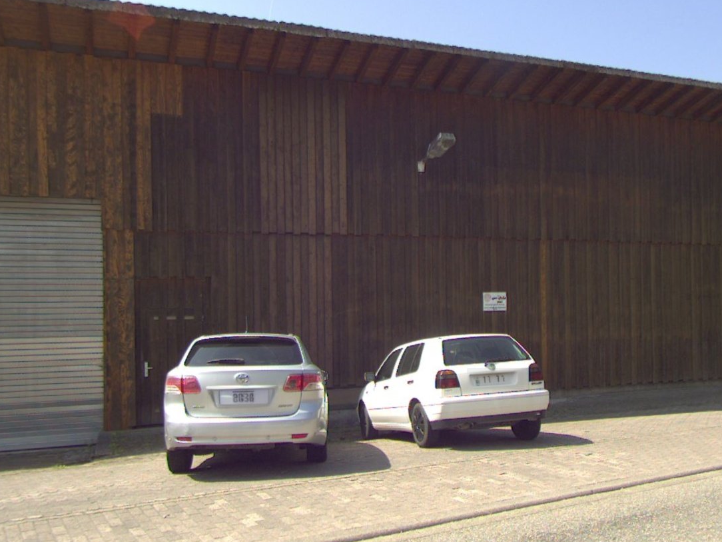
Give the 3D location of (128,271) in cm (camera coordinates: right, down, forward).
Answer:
(-419, 2, 1180)

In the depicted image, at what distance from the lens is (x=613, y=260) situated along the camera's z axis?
1568 cm

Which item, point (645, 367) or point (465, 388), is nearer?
point (465, 388)

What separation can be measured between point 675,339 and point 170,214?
12.3 metres

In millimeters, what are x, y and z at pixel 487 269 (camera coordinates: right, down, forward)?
(2778, -12, 14443)

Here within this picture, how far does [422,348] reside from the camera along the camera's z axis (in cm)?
845

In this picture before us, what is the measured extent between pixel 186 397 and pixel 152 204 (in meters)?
6.29

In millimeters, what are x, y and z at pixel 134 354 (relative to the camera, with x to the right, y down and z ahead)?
(-4120, 1463, 11819)

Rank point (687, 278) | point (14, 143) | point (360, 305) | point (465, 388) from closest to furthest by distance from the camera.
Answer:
point (465, 388) → point (14, 143) → point (360, 305) → point (687, 278)

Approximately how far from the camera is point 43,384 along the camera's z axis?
11411mm

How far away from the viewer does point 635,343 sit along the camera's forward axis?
15.9 m

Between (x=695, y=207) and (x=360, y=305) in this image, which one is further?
(x=695, y=207)

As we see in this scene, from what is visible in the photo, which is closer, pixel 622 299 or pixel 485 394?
pixel 485 394

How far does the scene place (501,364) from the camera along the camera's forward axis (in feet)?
26.6

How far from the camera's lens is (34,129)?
11.3 m

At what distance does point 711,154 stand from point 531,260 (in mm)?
6064

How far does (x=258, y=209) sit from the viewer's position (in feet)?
41.4

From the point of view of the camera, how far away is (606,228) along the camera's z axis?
51.1 ft

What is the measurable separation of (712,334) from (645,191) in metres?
4.00

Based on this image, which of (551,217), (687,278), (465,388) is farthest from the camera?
(687,278)

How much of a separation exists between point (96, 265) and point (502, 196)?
8.55 meters

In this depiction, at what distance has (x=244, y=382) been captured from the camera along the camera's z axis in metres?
6.44

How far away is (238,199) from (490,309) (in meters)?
5.92
